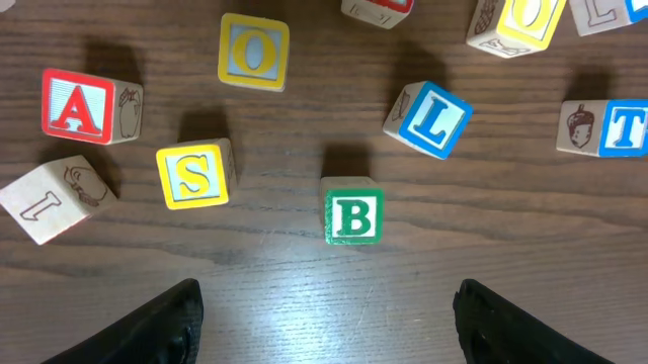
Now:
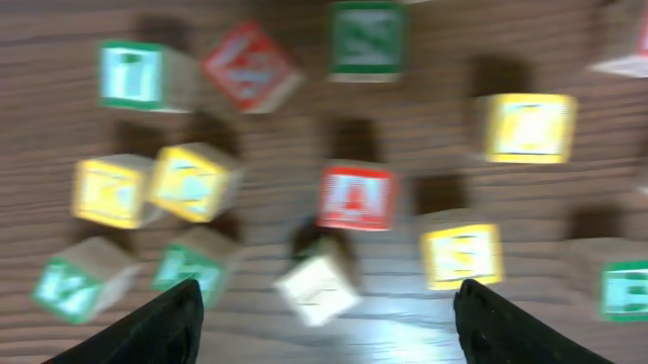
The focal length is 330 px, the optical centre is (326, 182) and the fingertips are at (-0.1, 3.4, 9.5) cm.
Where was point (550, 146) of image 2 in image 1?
[272, 70]
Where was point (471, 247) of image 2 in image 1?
[201, 167]
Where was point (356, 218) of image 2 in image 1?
[79, 129]
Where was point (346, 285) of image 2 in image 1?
[76, 200]
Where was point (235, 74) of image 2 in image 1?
out of view
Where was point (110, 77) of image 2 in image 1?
out of view
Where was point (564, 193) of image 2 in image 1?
[320, 132]
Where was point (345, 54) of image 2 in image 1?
out of view
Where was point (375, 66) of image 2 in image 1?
out of view
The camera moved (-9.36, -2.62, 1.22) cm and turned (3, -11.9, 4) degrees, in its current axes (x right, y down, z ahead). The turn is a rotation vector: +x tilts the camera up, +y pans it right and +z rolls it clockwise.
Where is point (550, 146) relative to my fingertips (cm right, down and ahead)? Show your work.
Same point in image 1: (272, 70)
Lens distortion: small
Corrected for the turn = (272, 70) rotated by (-3, 11.9, -4) degrees = (334, 92)
Shift in x = 334 - 550 = -216 px
Pixels from centre = 334 - 326 = 8 px
Depth = (focal length × move right - pixels from centre × move ahead) / shift = (330 × (-9.36) - 8 × 1.22) / (-216) = (-3088.8 - 9.76) / (-216) = -3098.56 / (-216) = 14.3 cm
Right of the camera = (x - centre x) × depth / focal length = (550 - 326) × 14.3 / 330 = 9.7 cm
Down from the camera = (y - centre y) × depth / focal length = (146 - 182) × 14.3 / 330 = -1.6 cm
Offset = (right, down, depth) - fingertips = (9.7, -1.6, 14.3) - (-0.1, 3.4, 9.5) = (9.8, -5.0, 4.8) cm
Between the fingers? no
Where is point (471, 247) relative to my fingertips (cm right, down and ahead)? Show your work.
Same point in image 1: (201, 167)
Lens distortion: small
Corrected for the turn = (201, 167) rotated by (-3, 11.9, -4) degrees = (275, 191)
Shift in x = 275 - 471 = -196 px
Pixels from centre = 275 - 326 = -51 px
Depth = (focal length × move right - pixels from centre × move ahead) / shift = (330 × (-9.36) - (-51) × 1.22) / (-196) = (-3088.8 - (-62.22)) / (-196) = -3026.58 / (-196) = 15.4 cm
Right of the camera = (x - centre x) × depth / focal length = (471 - 326) × 15.4 / 330 = 6.8 cm
Down from the camera = (y - centre y) × depth / focal length = (247 - 182) × 15.4 / 330 = 3.0 cm
Offset = (right, down, depth) - fingertips = (6.8, 3.0, 15.4) - (-0.1, 3.4, 9.5) = (6.9, -0.4, 5.9) cm
Between the fingers? no
